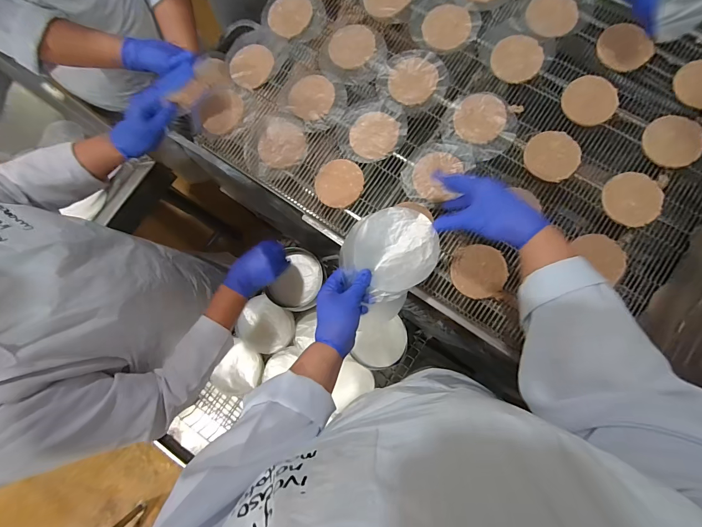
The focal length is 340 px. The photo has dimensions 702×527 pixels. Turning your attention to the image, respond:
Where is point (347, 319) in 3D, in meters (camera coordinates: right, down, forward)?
(-0.005, 0.077, 0.474)

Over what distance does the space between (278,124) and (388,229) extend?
30.0cm

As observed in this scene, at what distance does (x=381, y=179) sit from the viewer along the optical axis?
597mm

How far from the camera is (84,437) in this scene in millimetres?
461

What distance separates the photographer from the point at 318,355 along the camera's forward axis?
43.7 cm

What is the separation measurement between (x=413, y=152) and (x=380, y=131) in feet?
0.23

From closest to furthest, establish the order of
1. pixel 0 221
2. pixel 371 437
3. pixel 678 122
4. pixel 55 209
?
pixel 371 437
pixel 0 221
pixel 678 122
pixel 55 209

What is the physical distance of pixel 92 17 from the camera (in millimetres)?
674

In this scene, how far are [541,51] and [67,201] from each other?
2.922 feet

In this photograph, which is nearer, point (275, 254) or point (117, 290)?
point (117, 290)

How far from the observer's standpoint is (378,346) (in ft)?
2.50

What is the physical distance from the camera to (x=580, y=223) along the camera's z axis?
561 mm

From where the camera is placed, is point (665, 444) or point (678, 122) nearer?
point (665, 444)

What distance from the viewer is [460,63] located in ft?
2.00

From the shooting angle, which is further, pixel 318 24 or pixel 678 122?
pixel 318 24

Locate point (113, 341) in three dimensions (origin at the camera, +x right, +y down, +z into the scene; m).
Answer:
(-0.358, 0.118, 0.520)

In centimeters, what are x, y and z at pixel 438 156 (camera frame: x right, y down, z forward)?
(14.9, -18.3, 58.6)

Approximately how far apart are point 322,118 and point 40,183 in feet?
1.67

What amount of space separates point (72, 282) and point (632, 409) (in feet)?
2.20

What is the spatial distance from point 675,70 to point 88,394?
3.411ft

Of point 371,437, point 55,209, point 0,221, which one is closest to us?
point 371,437

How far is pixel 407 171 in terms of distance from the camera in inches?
23.35

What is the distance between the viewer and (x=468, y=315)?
550 millimetres
